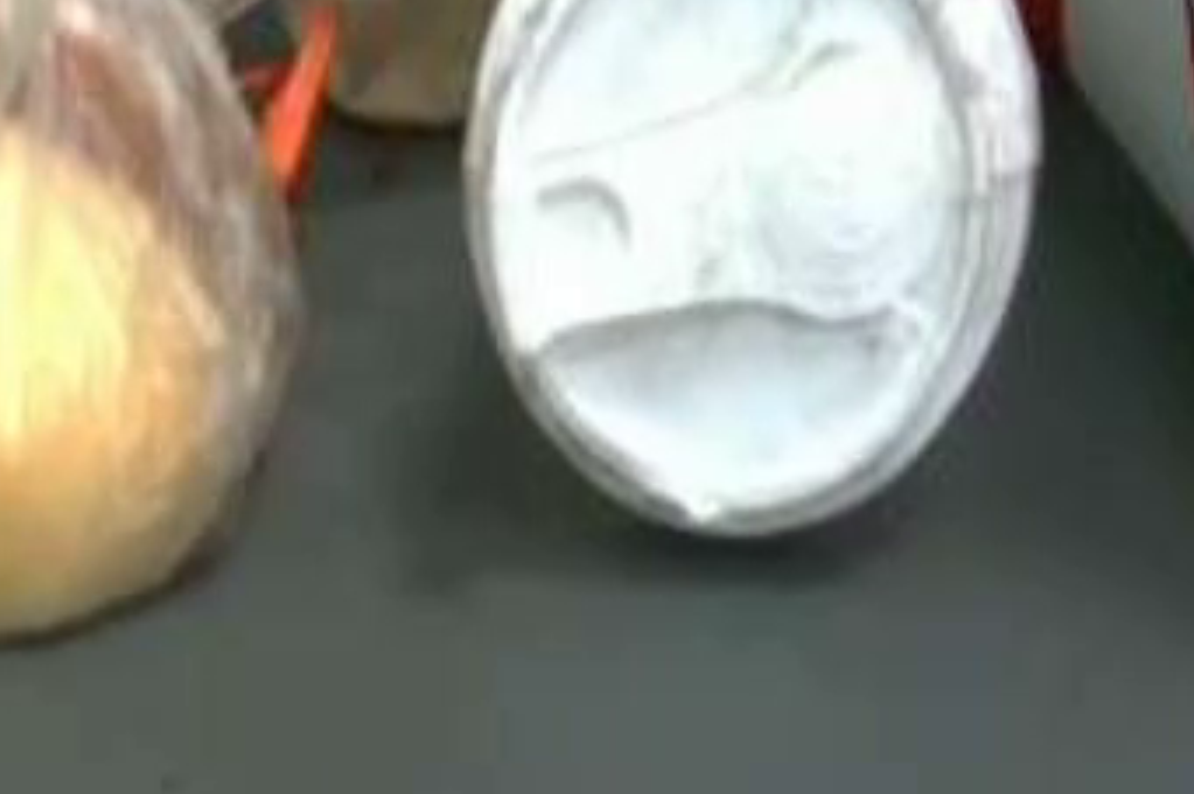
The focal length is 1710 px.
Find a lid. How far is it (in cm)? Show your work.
Pixel: (758, 106)
Edge pixels: (482, 68), (1020, 247)
Size in pixels = √((1020 − 482)² + (247 − 68)²) = 567 px
Actual size ≈ 8.5 cm
Depth = focal length × actual size ÷ size in pixels = 1710 × 8.5 ÷ 567 = 25.6 cm
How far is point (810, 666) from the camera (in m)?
0.260
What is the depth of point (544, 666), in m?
0.264
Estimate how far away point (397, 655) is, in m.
0.268
